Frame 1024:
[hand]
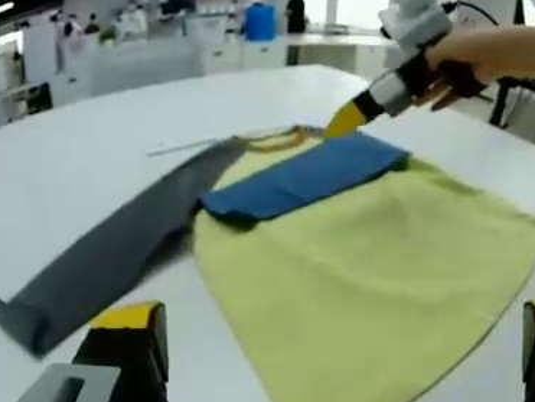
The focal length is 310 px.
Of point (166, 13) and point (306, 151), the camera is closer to point (306, 151).
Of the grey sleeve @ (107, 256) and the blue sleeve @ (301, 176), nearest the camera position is the grey sleeve.
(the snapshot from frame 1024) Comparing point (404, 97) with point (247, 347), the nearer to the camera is point (247, 347).
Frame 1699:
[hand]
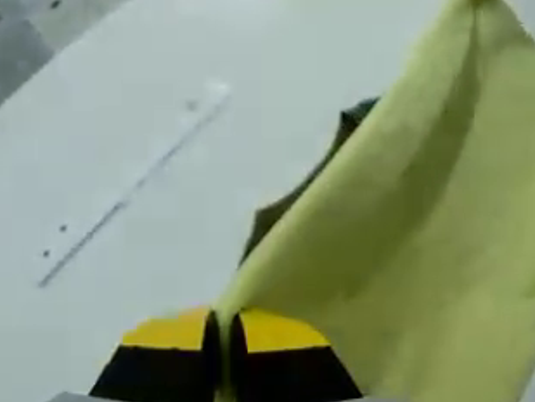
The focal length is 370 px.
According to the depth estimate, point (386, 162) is 161 millimeters from the camera.
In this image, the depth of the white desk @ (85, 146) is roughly 427 millimeters.
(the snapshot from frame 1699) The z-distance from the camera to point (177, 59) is 488 millimeters.
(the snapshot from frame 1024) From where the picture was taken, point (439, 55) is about 251 millimeters away.
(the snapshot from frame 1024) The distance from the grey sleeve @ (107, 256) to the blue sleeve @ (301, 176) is 256 millimeters.
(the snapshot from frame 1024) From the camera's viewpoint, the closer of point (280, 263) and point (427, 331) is point (427, 331).
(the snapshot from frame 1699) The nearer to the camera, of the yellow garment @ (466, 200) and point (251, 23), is the yellow garment @ (466, 200).
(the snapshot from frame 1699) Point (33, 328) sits 278 millimeters from the camera.
